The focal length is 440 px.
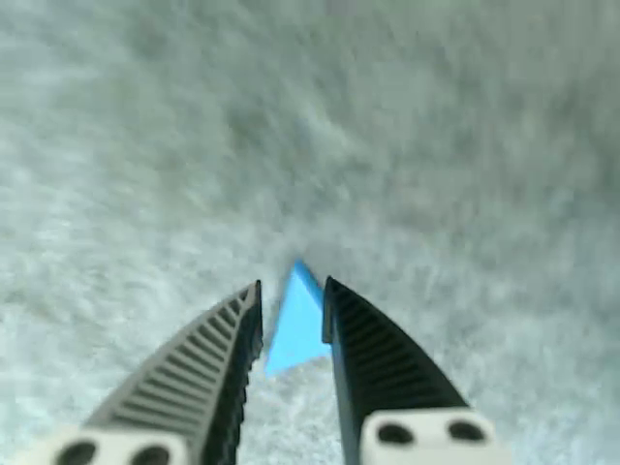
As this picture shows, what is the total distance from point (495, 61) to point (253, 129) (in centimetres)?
7.1

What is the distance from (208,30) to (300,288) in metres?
0.085

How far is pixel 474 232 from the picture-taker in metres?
0.139

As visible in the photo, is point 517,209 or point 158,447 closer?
point 158,447

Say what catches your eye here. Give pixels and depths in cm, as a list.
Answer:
- light blue triangle (298, 325): 15.2 cm

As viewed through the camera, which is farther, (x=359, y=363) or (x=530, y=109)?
(x=530, y=109)

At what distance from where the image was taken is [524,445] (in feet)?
0.593

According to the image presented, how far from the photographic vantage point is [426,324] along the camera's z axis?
0.502 ft

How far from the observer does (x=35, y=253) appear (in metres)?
0.159

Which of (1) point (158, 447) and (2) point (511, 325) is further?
(2) point (511, 325)

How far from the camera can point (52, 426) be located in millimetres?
186

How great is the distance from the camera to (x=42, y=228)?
0.156 meters

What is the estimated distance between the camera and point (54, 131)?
0.473 feet

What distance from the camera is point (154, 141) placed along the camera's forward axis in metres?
0.141

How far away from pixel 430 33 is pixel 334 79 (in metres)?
0.028

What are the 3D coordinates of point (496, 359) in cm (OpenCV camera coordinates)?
(7.0, 4.7, 15.9)

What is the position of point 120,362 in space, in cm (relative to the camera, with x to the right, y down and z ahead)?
(-6.9, 5.1, 17.0)

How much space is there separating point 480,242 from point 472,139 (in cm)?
3.3
